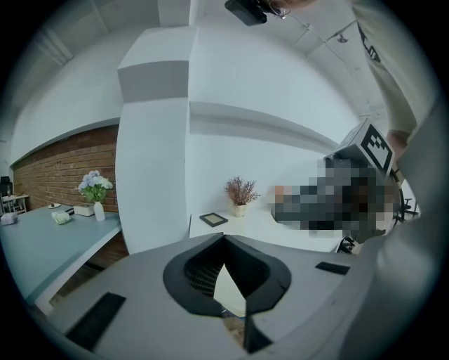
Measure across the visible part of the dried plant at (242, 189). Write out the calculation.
True size ≈ 20.8 cm
Endpoints: (228, 197), (255, 182)
Apparent size = sqrt((255 - 228)^2 + (197 - 182)^2) = 31 px
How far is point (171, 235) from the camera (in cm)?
49.1
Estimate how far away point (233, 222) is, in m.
0.588
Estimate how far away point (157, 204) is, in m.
0.467
